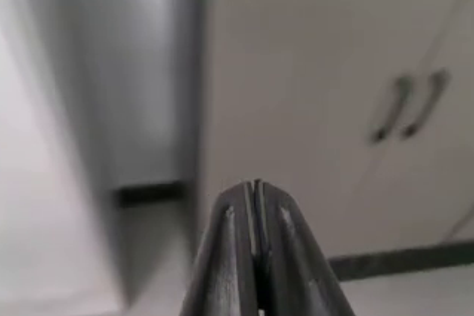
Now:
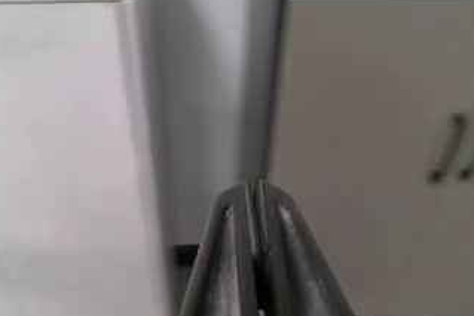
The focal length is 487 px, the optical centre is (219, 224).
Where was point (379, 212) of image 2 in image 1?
[321, 171]
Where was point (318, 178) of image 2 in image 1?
[256, 147]
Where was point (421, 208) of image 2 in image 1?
[363, 163]
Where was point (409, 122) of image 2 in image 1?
[350, 88]
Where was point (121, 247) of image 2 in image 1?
[52, 223]
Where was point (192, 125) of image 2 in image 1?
[119, 68]
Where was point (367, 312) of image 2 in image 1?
hidden
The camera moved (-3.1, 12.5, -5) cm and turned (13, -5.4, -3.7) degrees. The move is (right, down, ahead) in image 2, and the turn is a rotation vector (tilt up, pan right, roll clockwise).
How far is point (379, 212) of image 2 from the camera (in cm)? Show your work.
Match in image 1: (321, 171)
Lens distortion: small
Without the rotation = (321, 171) rotated by (-13, 5.4, 3.7) degrees = (370, 290)
Disparity in y = 290 − 212 = 78 px
Pixels from centre = 290 − 224 = 66 px
Depth = (focal length × move down − pixels from centre × move ahead) / disparity = (487 × 12.5 − 66 × (-5)) / 78 = (6087.5 − (-330)) / 78 = 6417.5 / 78 = 82.3 cm
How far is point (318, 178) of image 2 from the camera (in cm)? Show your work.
Match in image 1: (256, 147)
Lens distortion: small
Without the rotation = (256, 147) rotated by (-13, 5.4, 3.7) degrees = (304, 262)
Disparity in y = 262 − 178 = 84 px
Pixels from centre = 262 − 224 = 38 px
Depth = (focal length × move down − pixels from centre × move ahead) / disparity = (487 × 12.5 − 38 × (-5)) / 84 = (6087.5 − (-190)) / 84 = 6277.5 / 84 = 74.7 cm
